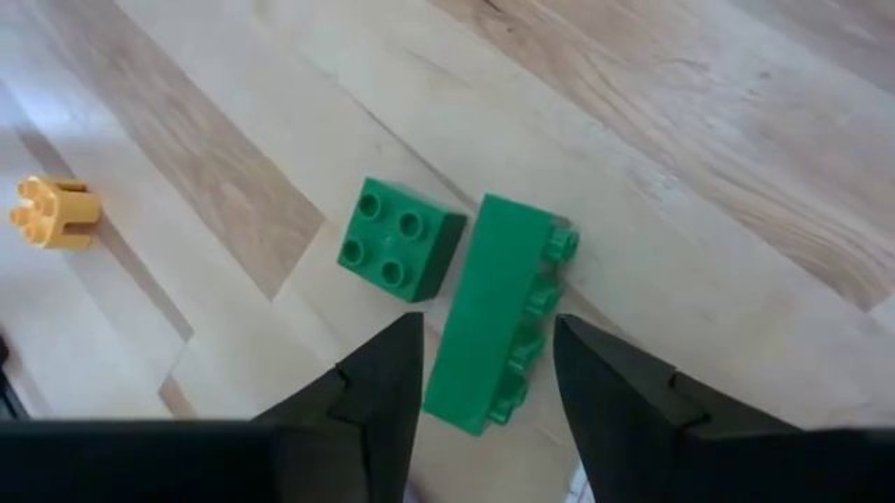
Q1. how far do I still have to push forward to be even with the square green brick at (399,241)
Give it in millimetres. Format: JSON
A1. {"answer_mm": 41}

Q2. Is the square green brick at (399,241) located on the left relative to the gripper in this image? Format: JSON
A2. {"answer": true}

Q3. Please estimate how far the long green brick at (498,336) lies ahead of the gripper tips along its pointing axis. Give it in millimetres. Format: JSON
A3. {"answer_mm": 10}

